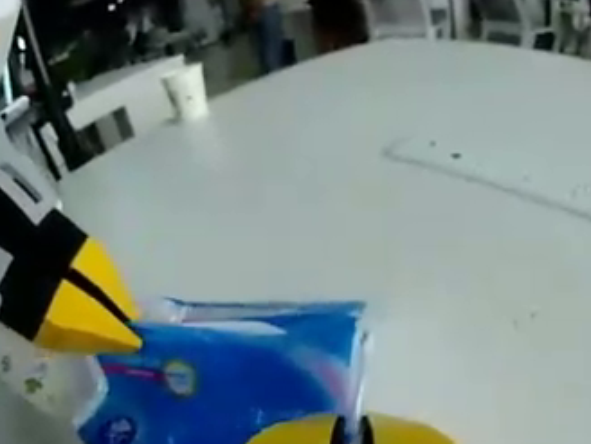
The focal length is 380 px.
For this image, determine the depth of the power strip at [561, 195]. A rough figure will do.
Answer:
9 in
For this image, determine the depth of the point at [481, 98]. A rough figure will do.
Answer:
17 in
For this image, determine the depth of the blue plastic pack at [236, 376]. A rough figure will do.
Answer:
6 in
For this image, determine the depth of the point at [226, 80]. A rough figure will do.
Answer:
158 in
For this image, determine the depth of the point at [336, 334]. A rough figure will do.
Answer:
6 in
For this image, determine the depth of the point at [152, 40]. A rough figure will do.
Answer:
160 in
